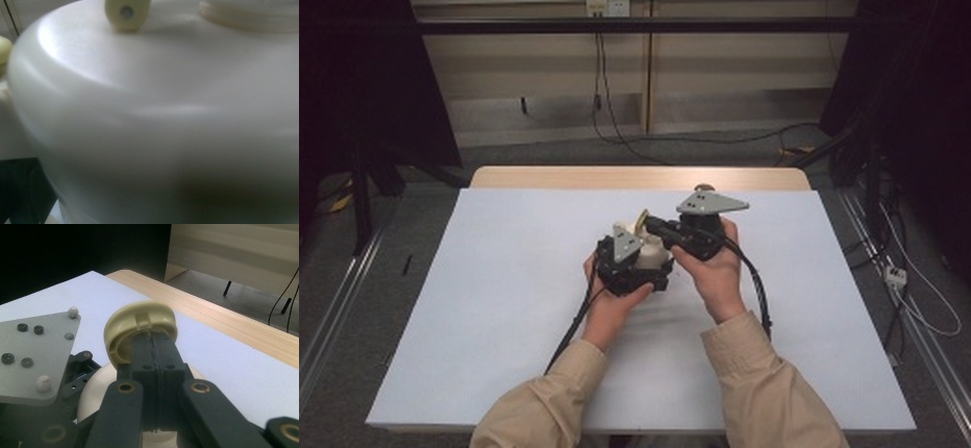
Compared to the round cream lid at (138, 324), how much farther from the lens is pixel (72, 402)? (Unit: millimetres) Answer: 42
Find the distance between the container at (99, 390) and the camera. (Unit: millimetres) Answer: 112
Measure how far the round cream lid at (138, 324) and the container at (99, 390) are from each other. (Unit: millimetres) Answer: 40
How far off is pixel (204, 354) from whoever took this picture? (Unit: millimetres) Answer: 319
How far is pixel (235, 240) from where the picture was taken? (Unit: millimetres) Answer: 1330
